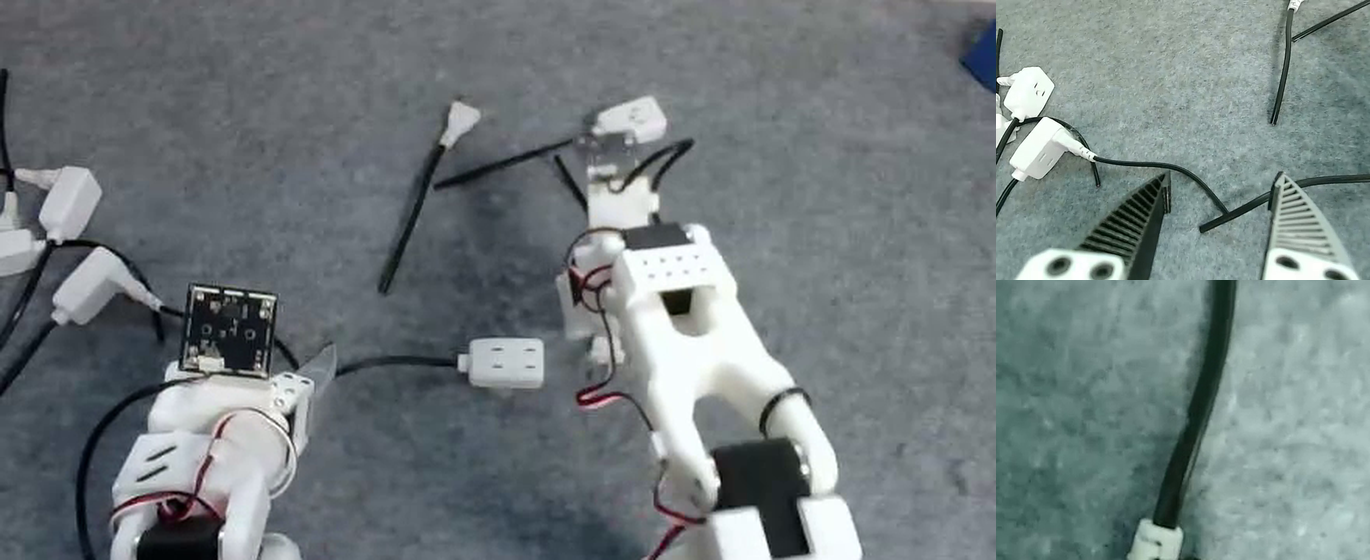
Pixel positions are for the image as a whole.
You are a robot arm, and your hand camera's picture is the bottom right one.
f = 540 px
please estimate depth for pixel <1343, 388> Maybe 11.4cm.
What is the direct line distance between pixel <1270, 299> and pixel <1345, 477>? Looks like 4.0cm.
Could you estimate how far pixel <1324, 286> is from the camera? The depth is 11.1cm.
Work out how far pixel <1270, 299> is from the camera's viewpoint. I'd say 11.0cm.
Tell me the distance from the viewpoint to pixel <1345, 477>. Close to 11.8cm.
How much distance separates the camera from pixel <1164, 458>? Depth: 11.3cm.
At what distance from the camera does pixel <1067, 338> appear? 10.8cm or so.
